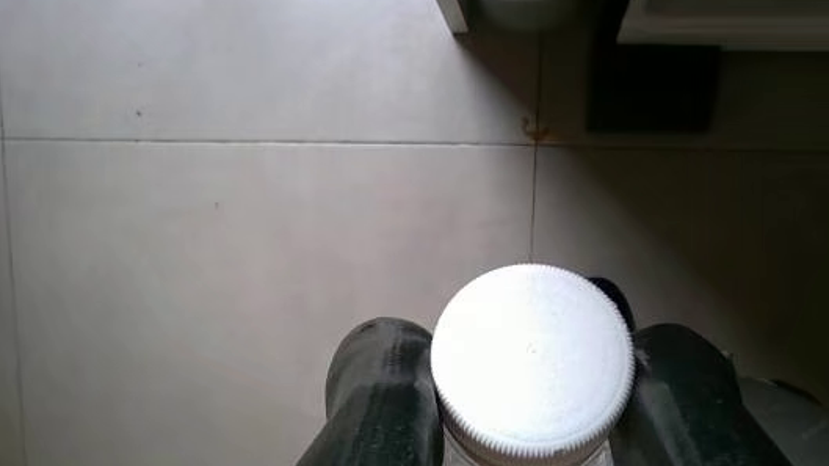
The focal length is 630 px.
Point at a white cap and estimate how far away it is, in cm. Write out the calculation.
Pixel: (530, 360)
Edge pixels: (433, 371), (632, 371)
Size in the image = 632 - 433 = 199 px
Real size ≈ 2.6 cm
Depth = focal length * real size / size in the image = 630 * 2.6 / 199 = 8.2 cm
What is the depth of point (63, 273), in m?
0.70
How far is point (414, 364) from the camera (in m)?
0.09
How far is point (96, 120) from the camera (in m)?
0.67
